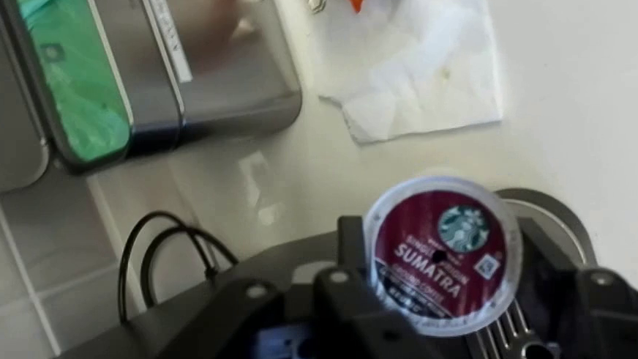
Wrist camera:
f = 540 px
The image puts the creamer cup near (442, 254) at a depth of 15.0 cm.
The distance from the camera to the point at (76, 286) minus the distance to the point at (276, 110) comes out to 14.5 cm.
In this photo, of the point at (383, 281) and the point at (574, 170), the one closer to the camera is the point at (383, 281).
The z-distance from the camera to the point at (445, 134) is 48.6 cm.
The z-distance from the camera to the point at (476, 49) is 45.0 cm.
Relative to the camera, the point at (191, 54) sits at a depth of 44.4 cm.
